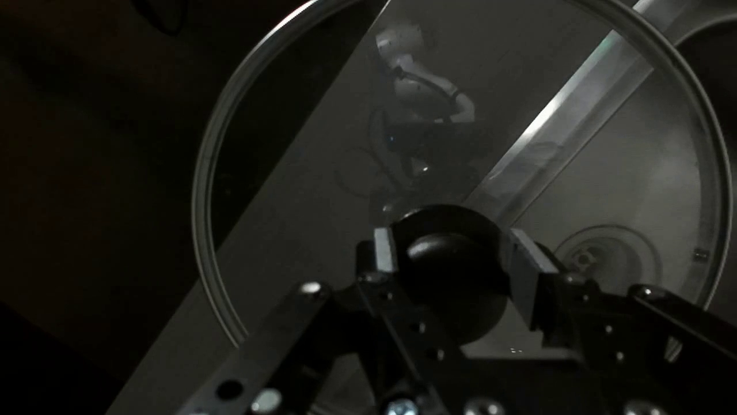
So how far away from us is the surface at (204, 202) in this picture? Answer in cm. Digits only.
20.9
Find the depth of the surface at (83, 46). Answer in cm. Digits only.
123.6
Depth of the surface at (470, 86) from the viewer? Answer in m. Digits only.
0.264
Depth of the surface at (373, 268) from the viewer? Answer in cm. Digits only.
14.1
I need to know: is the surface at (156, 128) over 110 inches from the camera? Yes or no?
No.
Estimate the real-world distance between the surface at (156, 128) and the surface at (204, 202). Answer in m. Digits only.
1.234
